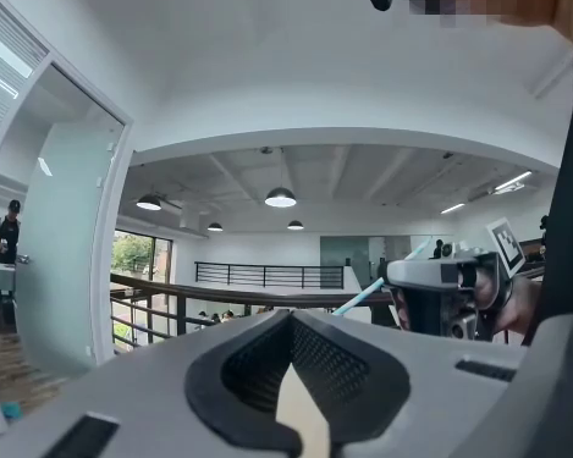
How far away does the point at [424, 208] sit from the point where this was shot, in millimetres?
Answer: Close to 6817 mm.
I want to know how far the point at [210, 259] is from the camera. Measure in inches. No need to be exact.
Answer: About 281 in from the camera.
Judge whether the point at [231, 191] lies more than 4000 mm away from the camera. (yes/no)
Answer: Yes.
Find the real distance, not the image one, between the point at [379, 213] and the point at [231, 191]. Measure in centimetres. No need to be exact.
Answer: The distance is about 566 cm.
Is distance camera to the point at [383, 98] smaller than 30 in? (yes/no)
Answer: No.
